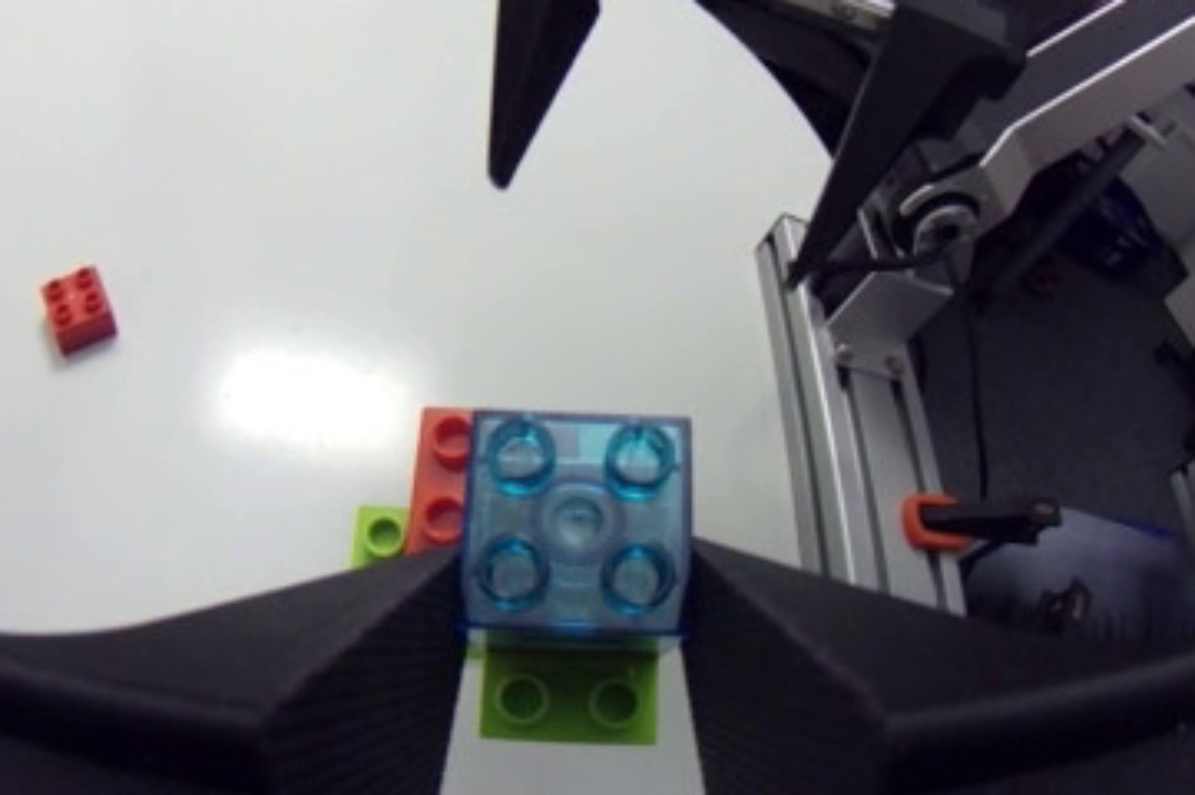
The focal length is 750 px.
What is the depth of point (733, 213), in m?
0.515
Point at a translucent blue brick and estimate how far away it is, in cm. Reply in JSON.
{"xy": [577, 518], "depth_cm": 9.7}
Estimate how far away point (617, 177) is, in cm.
49.7
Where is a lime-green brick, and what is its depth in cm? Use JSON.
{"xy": [379, 525], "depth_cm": 14.6}
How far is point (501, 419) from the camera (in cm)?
10.4
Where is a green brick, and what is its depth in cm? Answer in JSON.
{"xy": [571, 697], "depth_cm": 11.1}
